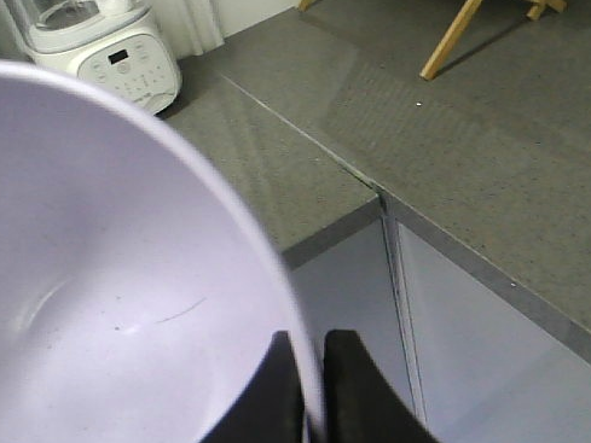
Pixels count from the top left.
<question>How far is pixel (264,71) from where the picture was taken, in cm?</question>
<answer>~108.5 centimetres</answer>
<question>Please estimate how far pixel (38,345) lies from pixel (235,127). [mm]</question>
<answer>~807 millimetres</answer>
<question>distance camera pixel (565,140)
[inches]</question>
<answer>~29.2 inches</answer>
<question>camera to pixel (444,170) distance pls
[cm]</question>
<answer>~75.2 centimetres</answer>
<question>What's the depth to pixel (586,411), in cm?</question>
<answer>~61.5 centimetres</answer>
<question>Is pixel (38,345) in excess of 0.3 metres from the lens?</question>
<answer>no</answer>
